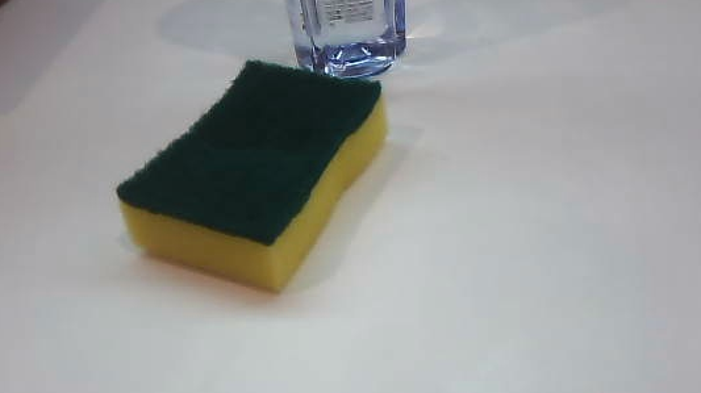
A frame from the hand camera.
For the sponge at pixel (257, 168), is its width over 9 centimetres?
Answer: no
